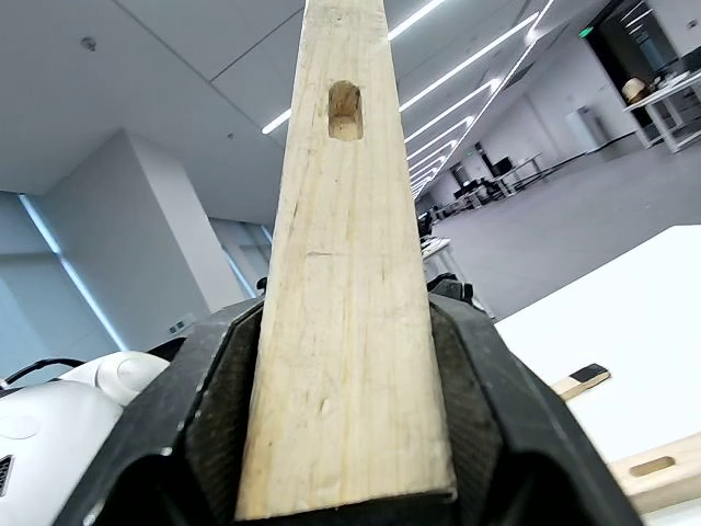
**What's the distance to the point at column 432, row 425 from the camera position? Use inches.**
Approximately 2.6 in.

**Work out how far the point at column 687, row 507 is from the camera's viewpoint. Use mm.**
Approximately 226 mm.

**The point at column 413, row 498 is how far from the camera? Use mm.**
Looks like 60 mm.

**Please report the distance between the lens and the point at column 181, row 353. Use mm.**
64 mm from the camera.

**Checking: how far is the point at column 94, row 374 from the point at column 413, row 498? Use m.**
Around 0.293 m, point to point.

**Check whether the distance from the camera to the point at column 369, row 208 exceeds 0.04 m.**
yes

